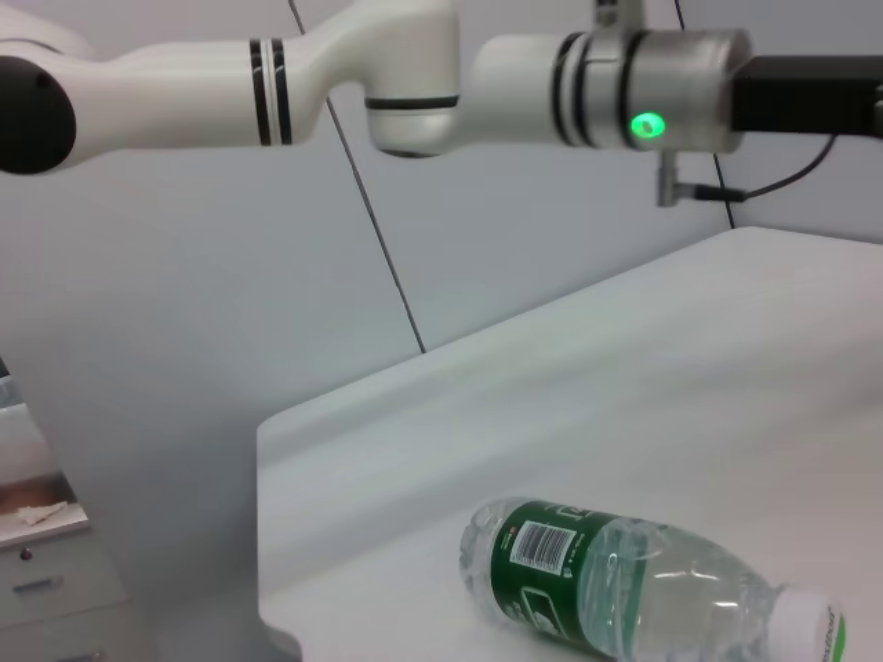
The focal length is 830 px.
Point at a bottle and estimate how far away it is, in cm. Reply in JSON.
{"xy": [627, 597], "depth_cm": 35.0}
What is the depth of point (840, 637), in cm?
31.5
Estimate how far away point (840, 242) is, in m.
0.816
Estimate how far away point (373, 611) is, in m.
0.488
